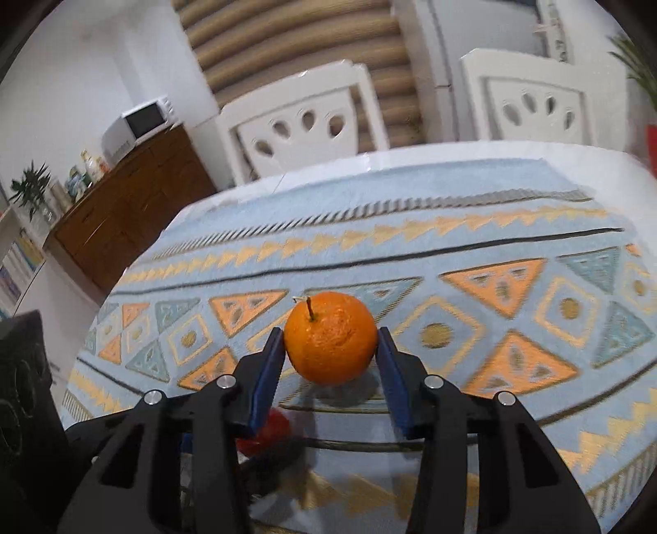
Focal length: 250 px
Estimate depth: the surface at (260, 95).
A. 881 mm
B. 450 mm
B. 450 mm
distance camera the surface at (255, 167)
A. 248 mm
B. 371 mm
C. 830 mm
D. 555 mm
D. 555 mm
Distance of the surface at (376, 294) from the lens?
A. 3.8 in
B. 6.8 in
B. 6.8 in
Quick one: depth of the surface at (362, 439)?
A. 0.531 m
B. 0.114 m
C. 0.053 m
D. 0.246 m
B. 0.114 m
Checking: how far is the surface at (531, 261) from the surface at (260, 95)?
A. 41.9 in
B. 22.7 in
B. 22.7 in
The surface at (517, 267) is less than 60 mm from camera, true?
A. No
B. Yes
A. No
